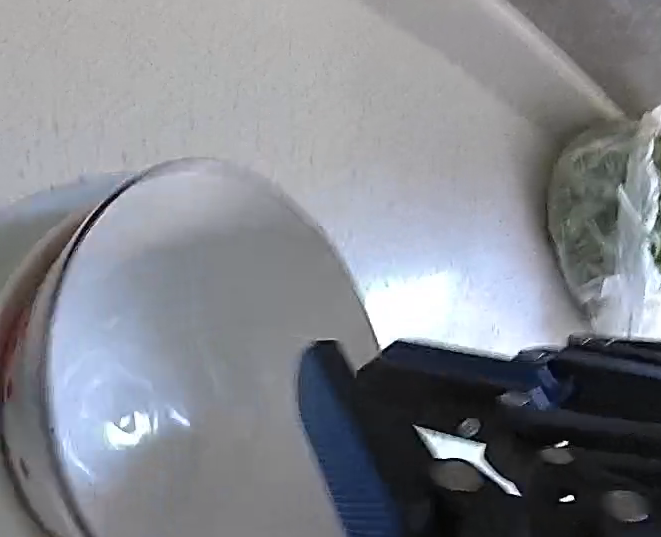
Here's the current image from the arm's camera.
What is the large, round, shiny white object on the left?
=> It looks like a white bowl with a dark rim.
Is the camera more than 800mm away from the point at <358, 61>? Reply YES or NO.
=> NO
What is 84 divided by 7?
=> It's 12.
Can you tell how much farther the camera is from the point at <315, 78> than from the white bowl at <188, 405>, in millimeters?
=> 265
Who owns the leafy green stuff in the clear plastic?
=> I can't tell from the photo who owns it.
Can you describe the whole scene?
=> A black and blue gripper reaches in from the lower right toward a shiny white bowl on a pale surface. On the right side, something green and leafy is wrapped in clear plastic. Light reflects off both the bowl and the surface.
